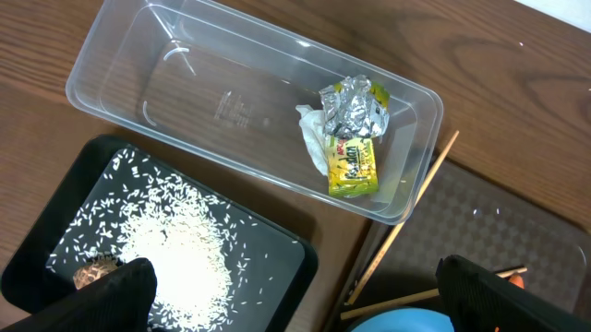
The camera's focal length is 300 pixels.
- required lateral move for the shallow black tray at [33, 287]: Left.
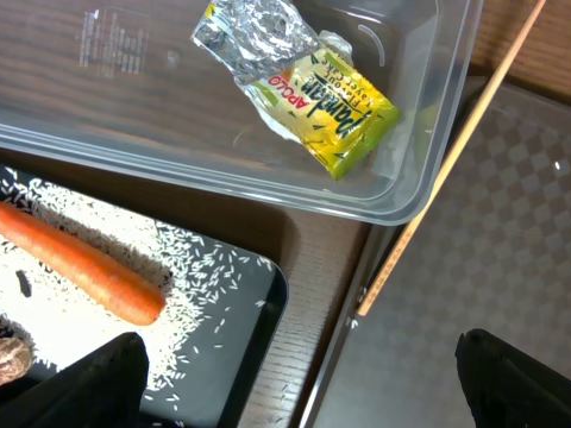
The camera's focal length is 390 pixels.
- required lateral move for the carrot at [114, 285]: Left.
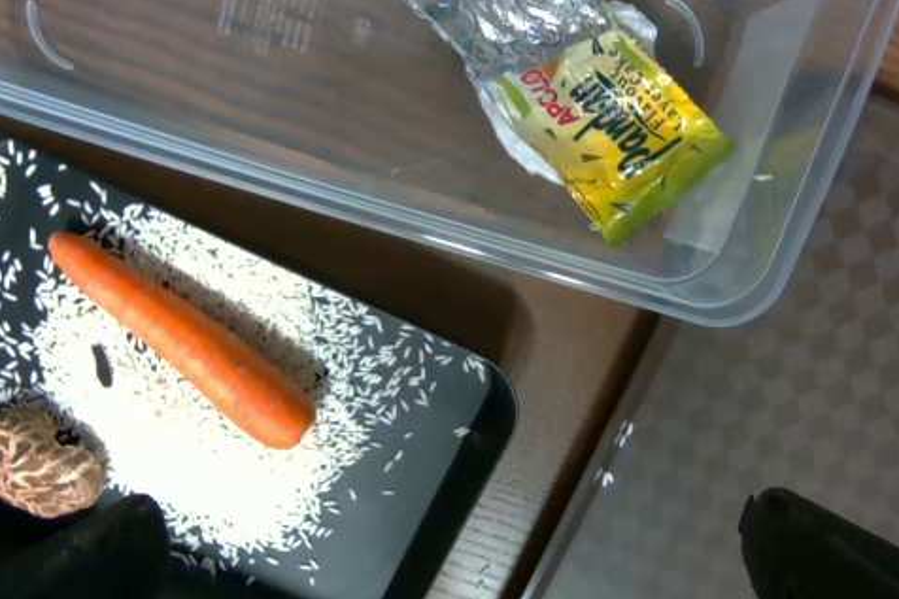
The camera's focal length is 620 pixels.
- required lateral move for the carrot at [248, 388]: Left.
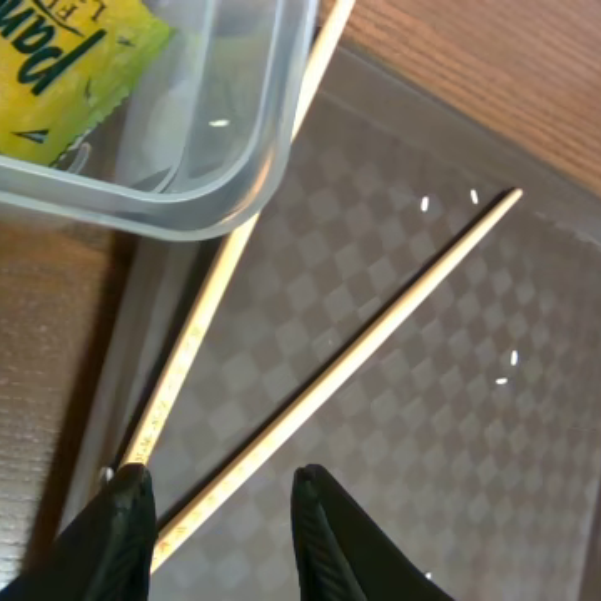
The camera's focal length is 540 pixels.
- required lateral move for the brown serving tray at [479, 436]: Right.
